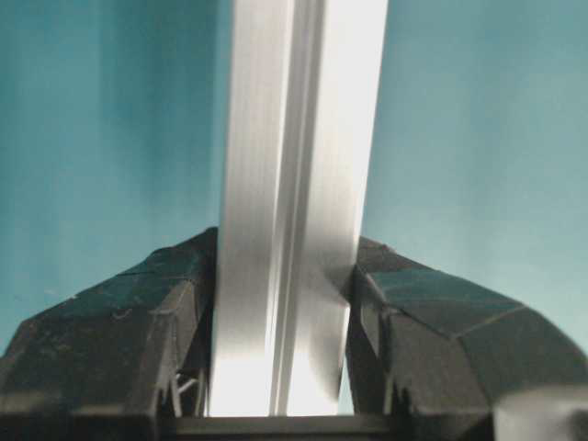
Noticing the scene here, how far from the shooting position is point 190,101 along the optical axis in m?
0.277

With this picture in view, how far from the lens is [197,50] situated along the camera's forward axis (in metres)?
0.270

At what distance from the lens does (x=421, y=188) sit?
0.959 feet

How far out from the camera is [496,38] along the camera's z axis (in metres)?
0.271

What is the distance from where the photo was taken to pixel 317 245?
123 mm

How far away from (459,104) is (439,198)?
0.047m

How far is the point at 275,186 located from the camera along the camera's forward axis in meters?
0.122

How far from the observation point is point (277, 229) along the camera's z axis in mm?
124

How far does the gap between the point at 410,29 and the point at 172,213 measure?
0.144 metres

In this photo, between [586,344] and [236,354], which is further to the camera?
[586,344]

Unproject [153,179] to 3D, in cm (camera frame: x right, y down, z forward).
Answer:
(-6.4, -1.8, 28.8)

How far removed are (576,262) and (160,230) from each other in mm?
216

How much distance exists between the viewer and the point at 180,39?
269mm

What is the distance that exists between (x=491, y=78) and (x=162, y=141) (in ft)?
0.526

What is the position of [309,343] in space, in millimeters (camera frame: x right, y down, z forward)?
(6, 28, 128)

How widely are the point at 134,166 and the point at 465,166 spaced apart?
6.42 inches

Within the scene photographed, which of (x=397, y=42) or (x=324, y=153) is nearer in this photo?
(x=324, y=153)

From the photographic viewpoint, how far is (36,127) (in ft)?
0.925

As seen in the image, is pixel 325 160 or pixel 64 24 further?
pixel 64 24

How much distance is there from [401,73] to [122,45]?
131 millimetres

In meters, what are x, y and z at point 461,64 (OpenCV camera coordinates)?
(0.084, -0.071, 0.274)
